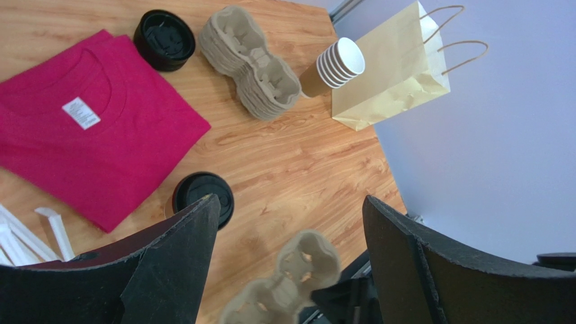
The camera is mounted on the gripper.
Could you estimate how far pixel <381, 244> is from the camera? 11.6 cm
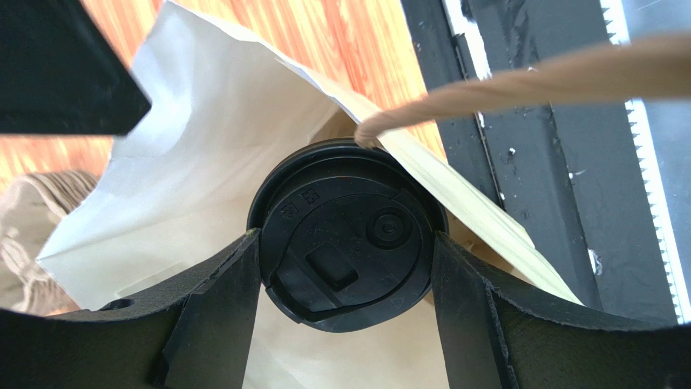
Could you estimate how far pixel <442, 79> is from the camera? 33.9 cm
